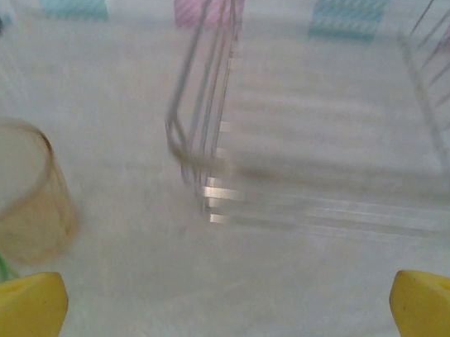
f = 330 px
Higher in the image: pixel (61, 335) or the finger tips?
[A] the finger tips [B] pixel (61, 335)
A
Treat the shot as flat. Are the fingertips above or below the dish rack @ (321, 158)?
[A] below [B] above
A
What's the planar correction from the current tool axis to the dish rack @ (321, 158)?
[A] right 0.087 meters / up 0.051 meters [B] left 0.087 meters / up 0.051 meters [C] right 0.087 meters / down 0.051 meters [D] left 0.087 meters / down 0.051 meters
C
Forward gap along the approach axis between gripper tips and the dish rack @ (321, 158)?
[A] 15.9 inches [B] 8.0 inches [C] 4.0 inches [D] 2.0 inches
B
